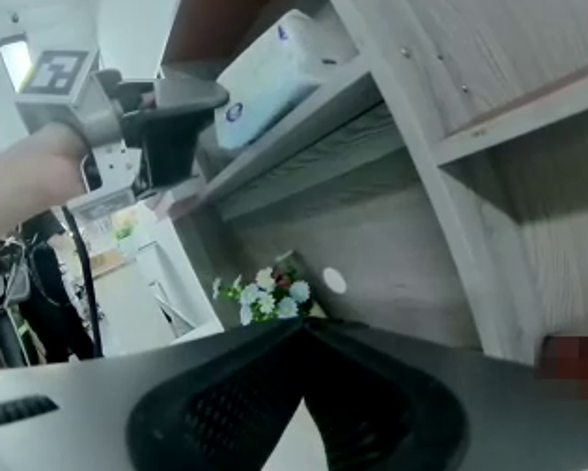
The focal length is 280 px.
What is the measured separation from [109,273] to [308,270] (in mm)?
1394

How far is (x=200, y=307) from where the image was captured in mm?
1605

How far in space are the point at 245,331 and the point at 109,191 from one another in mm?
177

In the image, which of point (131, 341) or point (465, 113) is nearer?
point (465, 113)

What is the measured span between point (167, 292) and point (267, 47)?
2.672 metres

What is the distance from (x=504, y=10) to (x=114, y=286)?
1821 millimetres

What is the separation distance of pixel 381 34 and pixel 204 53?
1.177 feet

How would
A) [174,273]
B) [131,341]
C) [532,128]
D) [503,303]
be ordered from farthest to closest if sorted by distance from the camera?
[174,273], [131,341], [503,303], [532,128]

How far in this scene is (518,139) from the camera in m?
0.196

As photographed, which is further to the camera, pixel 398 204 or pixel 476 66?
pixel 398 204

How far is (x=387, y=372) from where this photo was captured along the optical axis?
72mm

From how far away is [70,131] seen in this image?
185 millimetres

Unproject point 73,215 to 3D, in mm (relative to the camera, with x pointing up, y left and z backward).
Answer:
(9, 186, -206)

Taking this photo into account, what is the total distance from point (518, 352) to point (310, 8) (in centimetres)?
41.4

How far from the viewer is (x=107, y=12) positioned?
1028 millimetres

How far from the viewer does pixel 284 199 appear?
19.29 inches

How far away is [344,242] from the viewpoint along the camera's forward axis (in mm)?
428

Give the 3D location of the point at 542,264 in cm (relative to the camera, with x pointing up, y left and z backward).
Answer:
(-3.9, -23.9, -22.4)

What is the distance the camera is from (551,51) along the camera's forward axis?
14.0 centimetres

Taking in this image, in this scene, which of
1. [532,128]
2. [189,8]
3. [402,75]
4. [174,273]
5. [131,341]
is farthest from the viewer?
[174,273]

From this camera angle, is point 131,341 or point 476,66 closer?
point 476,66

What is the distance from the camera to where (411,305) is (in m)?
0.382

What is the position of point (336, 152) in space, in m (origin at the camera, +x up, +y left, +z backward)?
(0.104, -0.054, -0.341)
